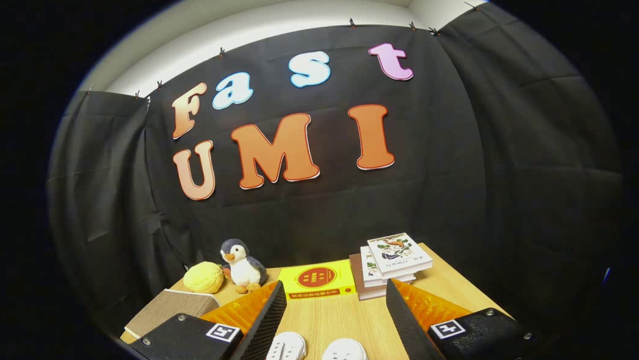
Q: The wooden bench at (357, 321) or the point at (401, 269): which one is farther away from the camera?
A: the point at (401, 269)
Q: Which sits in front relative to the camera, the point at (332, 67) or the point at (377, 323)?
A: the point at (377, 323)
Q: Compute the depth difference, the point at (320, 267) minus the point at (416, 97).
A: -114 millimeters
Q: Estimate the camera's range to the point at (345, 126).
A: 798 millimeters
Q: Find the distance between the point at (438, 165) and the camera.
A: 739 millimeters
